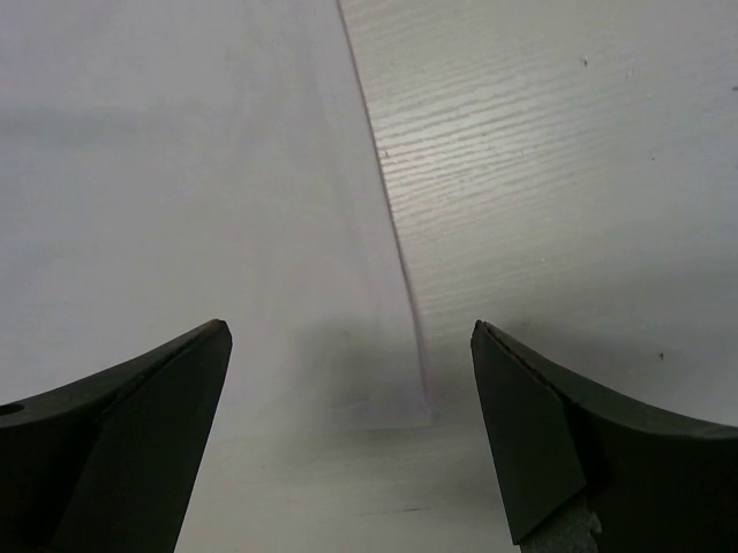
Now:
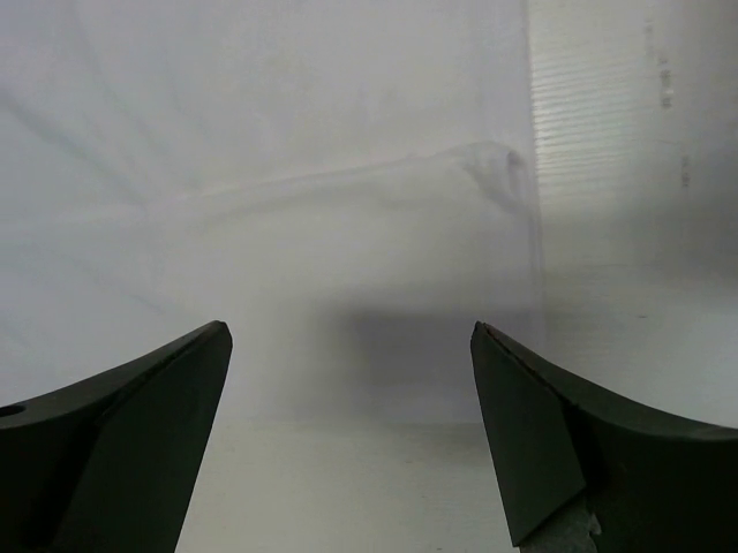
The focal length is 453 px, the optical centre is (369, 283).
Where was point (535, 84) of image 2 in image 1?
out of view
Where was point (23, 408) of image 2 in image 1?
on the gripper
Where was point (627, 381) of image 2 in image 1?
[431, 59]
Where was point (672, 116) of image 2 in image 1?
out of view
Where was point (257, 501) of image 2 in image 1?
[110, 333]
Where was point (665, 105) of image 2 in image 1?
out of view
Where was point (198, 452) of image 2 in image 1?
on the gripper
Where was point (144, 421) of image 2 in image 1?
on the gripper
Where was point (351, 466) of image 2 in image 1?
[187, 257]
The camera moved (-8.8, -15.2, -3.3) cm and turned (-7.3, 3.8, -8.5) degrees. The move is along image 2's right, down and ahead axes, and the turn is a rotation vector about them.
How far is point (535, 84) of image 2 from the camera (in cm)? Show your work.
Match in image 1: out of view, so can't triangulate
Estimated depth ≈ 18.8 cm
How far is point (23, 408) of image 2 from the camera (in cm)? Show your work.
Match in image 1: it moves with the camera, so can't triangulate
Estimated depth ≈ 7.7 cm
